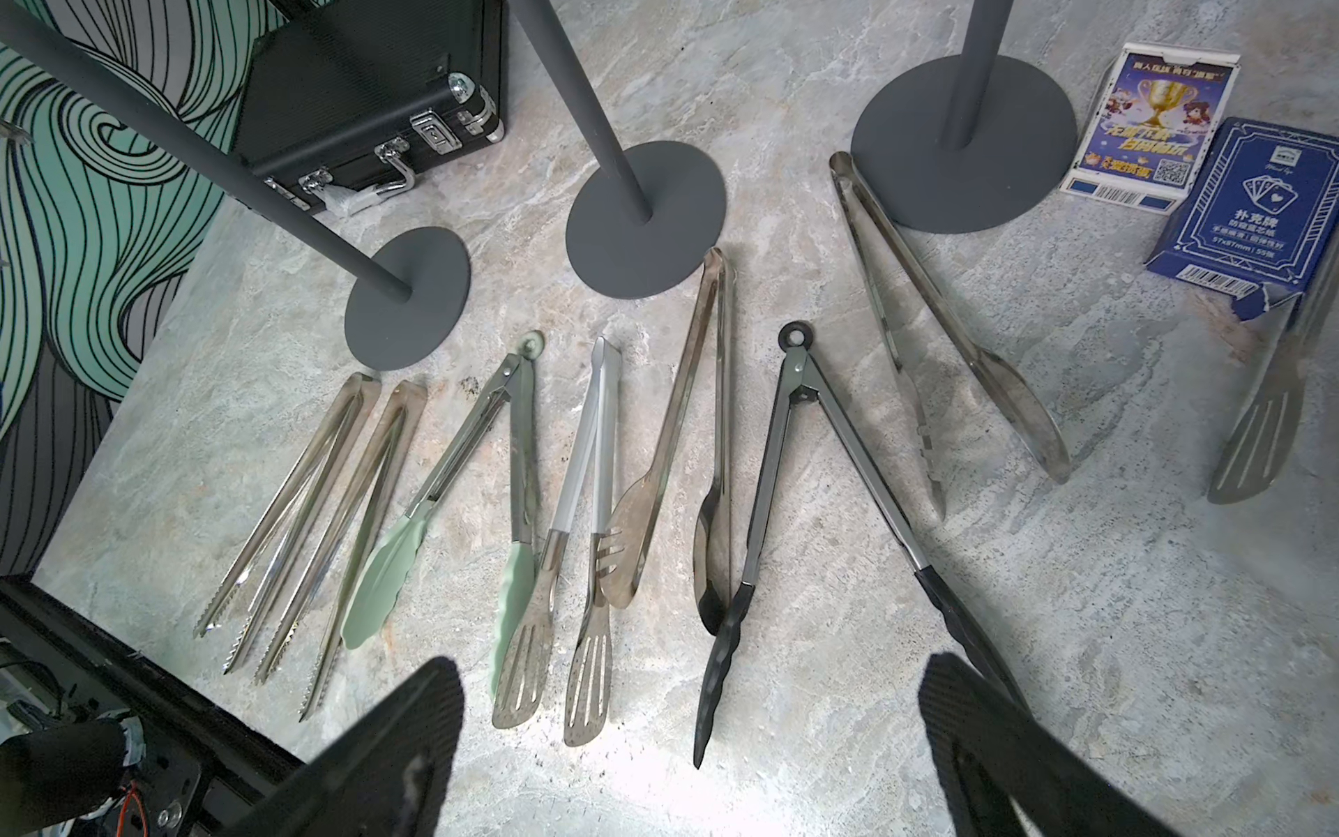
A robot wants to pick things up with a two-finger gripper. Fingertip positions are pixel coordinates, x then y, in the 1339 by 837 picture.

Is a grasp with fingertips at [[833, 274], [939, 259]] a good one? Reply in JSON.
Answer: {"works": true}

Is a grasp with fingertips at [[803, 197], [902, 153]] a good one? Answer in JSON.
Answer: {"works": false, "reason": "off_balance"}

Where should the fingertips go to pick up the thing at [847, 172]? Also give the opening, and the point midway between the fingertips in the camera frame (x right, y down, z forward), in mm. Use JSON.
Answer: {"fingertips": [[857, 329], [965, 301]], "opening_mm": 67, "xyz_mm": [150, -60, 308]}

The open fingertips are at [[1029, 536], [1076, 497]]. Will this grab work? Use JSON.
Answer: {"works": false, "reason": "misses"}

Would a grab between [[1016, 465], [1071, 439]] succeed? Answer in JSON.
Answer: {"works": true}

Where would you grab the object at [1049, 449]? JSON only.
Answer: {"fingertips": [[1022, 477], [1074, 437]]}

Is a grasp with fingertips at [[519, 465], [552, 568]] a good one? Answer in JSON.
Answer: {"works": false, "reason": "too_narrow"}

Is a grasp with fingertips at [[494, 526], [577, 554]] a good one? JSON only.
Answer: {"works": true}

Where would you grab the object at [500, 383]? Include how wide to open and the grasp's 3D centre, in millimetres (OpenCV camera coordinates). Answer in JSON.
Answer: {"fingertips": [[493, 549], [559, 499]], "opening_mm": 60, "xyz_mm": [-112, 75, 341]}

